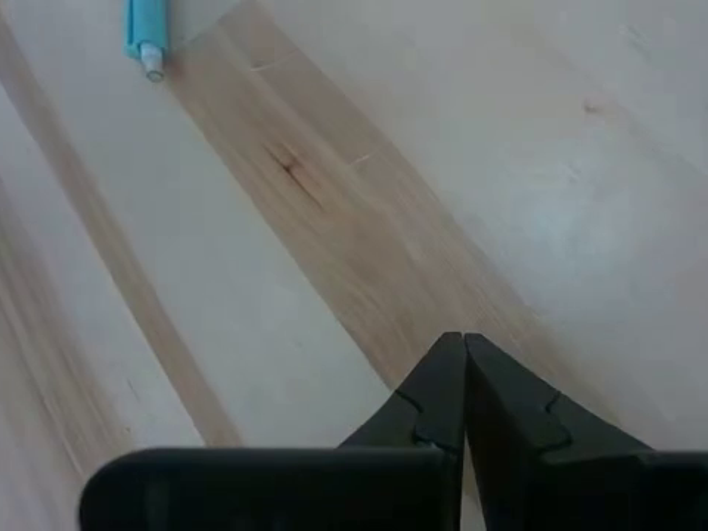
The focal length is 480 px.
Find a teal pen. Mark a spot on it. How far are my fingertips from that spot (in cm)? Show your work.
Where the fingertips would meet: at (464, 349), depth ~ 10.9 cm
Teal pen: at (139, 50), depth ~ 14.5 cm
Ahead = object depth - fingertip depth = 14.5 - 10.9 = 3.6 cm
Right of the fingertips ~ -9.6 cm
Down from the fingertips ~ -8.5 cm
Straight-line distance = sqrt(ahead**2 + right**2 + down**2) = sqrt(3.6**2 + (-9.6)**2 + (-8.5)**2) = 13.3 cm
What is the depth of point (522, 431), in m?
0.064
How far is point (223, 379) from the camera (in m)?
0.120
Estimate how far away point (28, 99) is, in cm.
15.3
